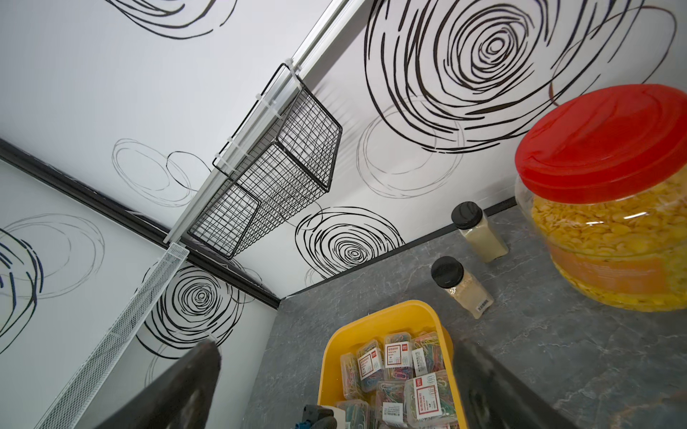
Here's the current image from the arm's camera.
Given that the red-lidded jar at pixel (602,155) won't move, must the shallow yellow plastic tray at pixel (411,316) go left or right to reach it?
right

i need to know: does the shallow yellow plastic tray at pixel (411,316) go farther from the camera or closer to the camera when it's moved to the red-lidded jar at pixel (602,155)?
closer

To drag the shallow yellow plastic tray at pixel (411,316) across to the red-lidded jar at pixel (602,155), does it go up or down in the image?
up

